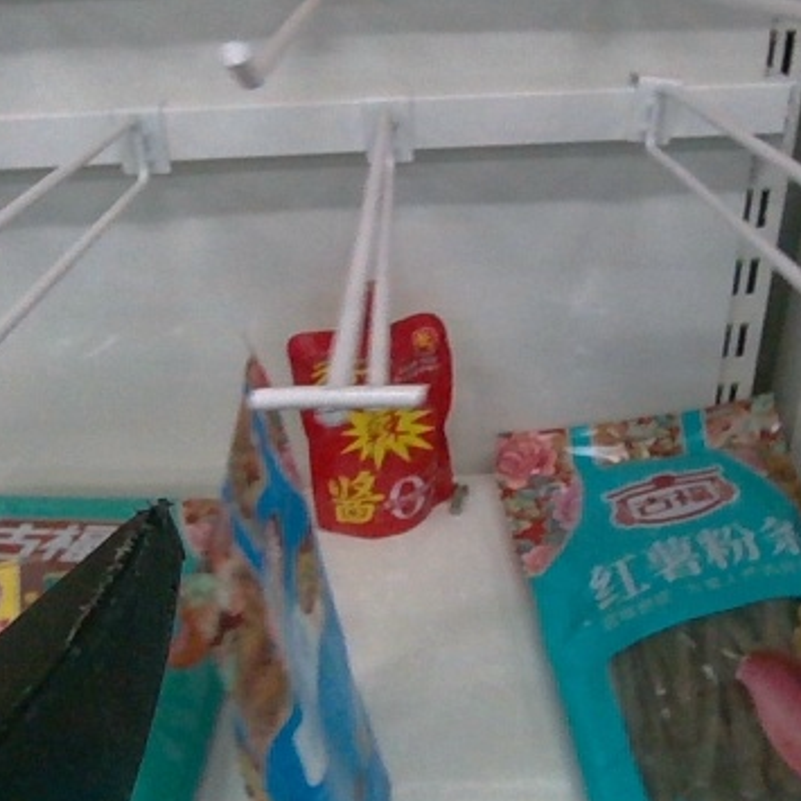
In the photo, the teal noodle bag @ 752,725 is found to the right of the gripper.
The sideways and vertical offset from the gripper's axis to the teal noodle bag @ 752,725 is 12.5 cm right and 28.9 cm down.
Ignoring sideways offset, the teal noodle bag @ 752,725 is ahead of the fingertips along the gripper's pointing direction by 19.2 cm.
